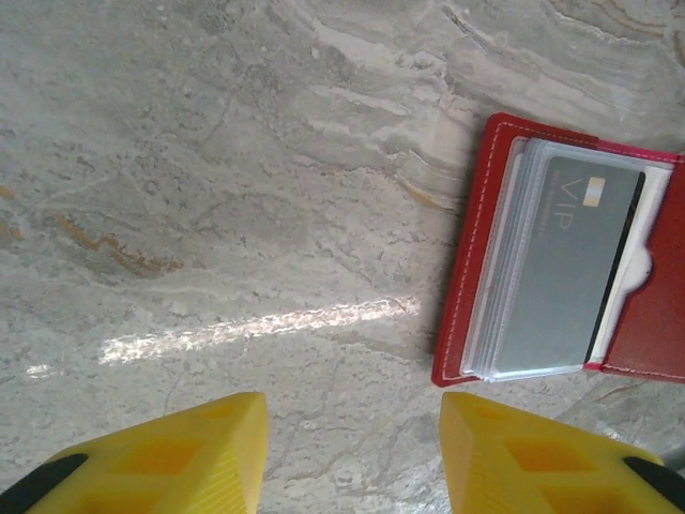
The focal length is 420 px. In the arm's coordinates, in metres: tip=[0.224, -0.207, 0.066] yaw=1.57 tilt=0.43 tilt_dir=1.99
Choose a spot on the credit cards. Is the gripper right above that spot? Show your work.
Credit cards: pixel (567, 257)
Where the gripper would land: (290, 320)
Gap right in the picture ≈ 0.113 m
Gap up in the picture ≈ 0.013 m
Picture right, in the arm's axes = (cos(yaw), sin(yaw)) = (cos(1.57), sin(1.57)) = (0.001, 1.000)
Picture up, in the arm's axes = (-sin(yaw), cos(yaw)) = (-1.000, 0.001)
Move = gap right × picture right + gap up × picture up = 0.113 × (0.001, 1.000) + 0.013 × (-1.000, 0.001) = (-0.013, 0.113) m
Goal = tip + move = (0.224, -0.207) + (-0.013, 0.113) = (0.211, -0.094) m
Length of the move = √((-0.013)² + 0.113²) = 0.114 m
Lined up (within 0.02 m)? 0.114 ≥ 0.02, so no
